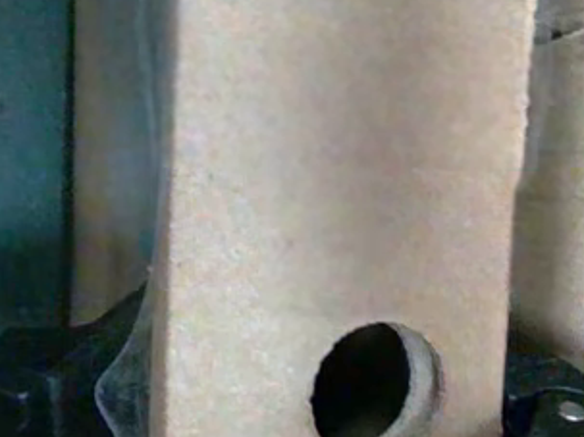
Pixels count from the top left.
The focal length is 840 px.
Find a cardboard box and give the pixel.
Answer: (x=334, y=183)
